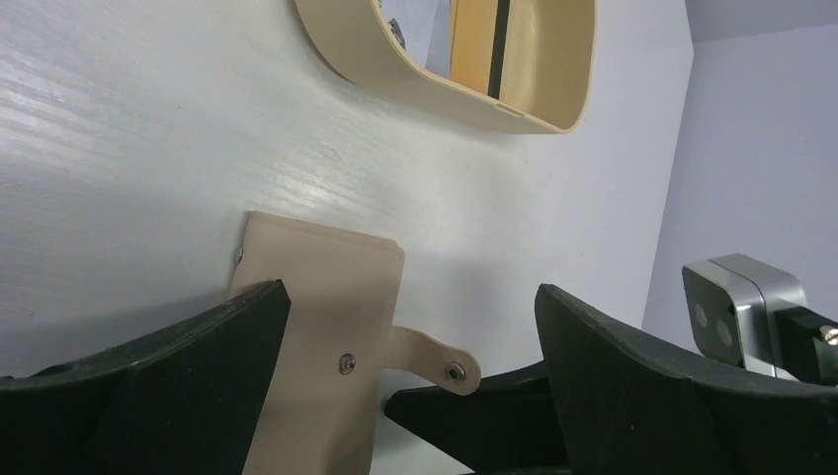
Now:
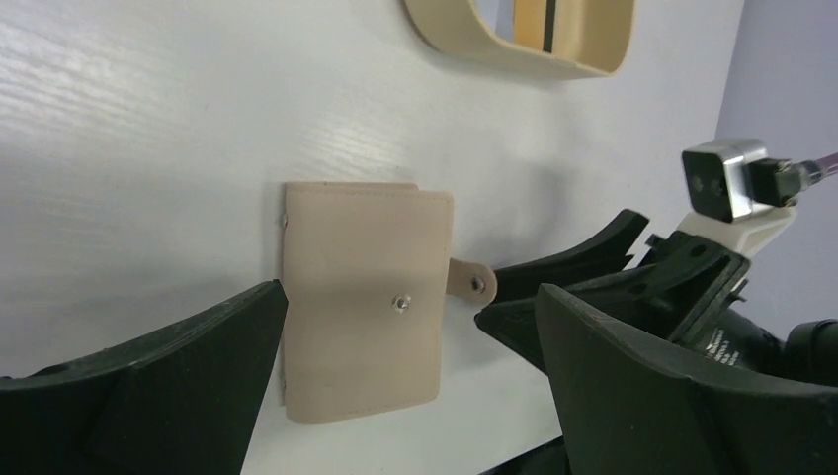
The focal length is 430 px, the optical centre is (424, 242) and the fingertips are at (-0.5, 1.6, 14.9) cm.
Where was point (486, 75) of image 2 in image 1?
[415, 119]
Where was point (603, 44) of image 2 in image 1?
[556, 98]
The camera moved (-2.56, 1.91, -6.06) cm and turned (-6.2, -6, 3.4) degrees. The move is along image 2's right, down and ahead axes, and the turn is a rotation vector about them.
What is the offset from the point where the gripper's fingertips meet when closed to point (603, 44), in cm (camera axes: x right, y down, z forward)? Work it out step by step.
Match in image 1: (556, 98)
Lens distortion: small, but the shift is too small to rely on once the turn is undone
Estimated depth ≈ 31.1 cm
Right of the camera ≈ 13.0 cm
Down from the camera ≈ -14.5 cm
From the fingertips = (right, down, depth) − fingertips = (13.0, -14.5, 31.1) − (-0.5, 1.6, 14.9) = (13.5, -16.1, 16.2) cm
Would the fingertips close on that exact spot? no
